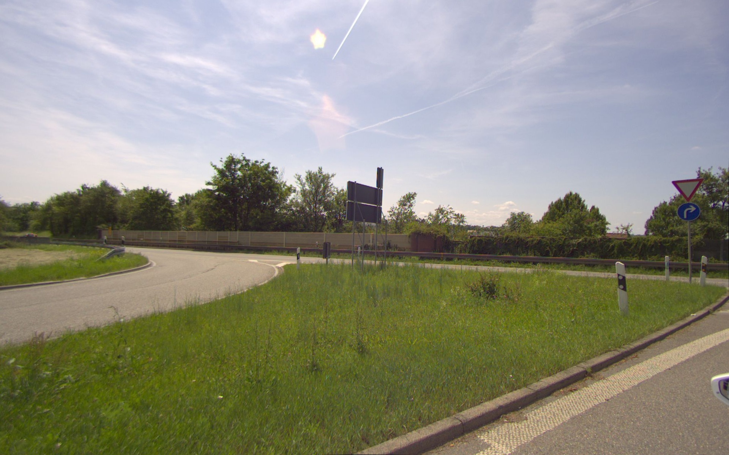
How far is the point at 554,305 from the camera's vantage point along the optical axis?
270 inches

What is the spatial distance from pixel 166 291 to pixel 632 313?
1032 centimetres

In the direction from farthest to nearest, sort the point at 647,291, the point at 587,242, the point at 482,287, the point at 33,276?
1. the point at 587,242
2. the point at 33,276
3. the point at 647,291
4. the point at 482,287

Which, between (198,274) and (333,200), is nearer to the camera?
(198,274)

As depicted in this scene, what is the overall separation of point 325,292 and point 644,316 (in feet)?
19.2

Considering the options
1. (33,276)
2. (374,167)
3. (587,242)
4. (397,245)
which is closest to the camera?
(33,276)

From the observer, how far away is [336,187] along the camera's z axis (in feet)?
163

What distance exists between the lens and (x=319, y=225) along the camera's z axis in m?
44.0

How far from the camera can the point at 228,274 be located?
13.8 meters

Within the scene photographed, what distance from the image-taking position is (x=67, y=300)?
26.3ft

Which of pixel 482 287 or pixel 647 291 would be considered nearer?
pixel 482 287

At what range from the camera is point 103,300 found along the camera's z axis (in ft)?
27.5

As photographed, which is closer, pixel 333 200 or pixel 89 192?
pixel 333 200

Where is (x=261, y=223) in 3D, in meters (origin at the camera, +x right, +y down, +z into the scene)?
(-11.71, -0.66, 41.14)

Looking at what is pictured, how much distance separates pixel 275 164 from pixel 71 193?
1935 inches

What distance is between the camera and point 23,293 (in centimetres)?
899

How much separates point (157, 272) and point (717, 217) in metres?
38.8

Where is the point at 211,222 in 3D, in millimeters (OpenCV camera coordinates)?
(-18231, -890, 43793)

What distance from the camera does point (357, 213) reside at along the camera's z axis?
1591cm

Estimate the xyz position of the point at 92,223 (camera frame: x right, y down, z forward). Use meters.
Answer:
(-47.90, -1.16, 65.20)

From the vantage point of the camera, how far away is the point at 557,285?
9.89m

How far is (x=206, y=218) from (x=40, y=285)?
35.2 metres

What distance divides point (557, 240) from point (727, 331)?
20.5 metres
